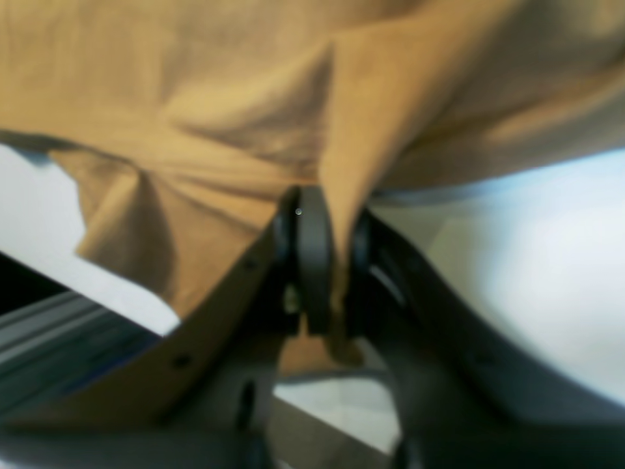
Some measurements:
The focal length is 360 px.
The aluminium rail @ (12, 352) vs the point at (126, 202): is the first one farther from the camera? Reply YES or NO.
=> YES
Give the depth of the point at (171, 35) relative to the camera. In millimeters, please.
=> 123 millimeters
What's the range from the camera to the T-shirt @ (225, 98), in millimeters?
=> 120 millimeters
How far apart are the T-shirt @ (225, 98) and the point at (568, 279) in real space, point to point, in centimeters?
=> 12.3 centimeters
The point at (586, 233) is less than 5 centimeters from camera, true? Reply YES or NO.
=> NO
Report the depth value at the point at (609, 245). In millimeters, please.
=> 99 millimeters
